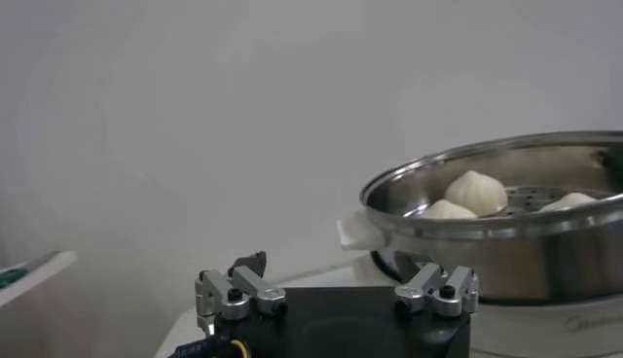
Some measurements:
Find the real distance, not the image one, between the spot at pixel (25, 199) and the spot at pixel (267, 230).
About 50.0 centimetres, straight-line.
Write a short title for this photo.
Robot gripper beside a bun steamer
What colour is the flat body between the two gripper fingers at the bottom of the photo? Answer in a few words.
Black
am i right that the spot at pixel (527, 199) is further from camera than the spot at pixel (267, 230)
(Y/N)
N.
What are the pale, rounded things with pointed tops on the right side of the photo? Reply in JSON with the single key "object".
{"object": "steamed buns"}
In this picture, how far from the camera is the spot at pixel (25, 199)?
It's about 65.3 centimetres away.
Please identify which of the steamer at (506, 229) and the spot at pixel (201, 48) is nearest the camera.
the steamer at (506, 229)
